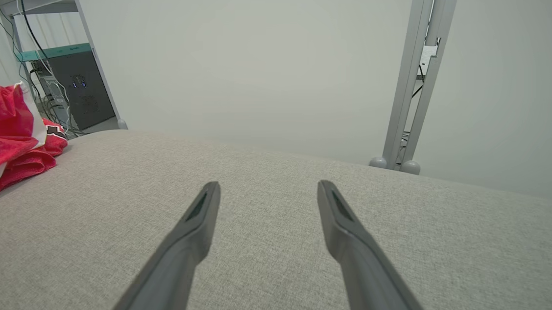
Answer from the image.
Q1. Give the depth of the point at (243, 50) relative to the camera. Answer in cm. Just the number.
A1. 62.2

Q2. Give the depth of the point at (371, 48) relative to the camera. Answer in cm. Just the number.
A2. 51.2

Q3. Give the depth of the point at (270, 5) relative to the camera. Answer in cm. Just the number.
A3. 55.1

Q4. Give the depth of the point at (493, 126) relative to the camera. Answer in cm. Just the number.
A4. 48.8

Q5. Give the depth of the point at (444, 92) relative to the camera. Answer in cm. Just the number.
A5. 50.1

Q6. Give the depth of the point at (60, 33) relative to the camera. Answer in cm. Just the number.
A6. 233.5

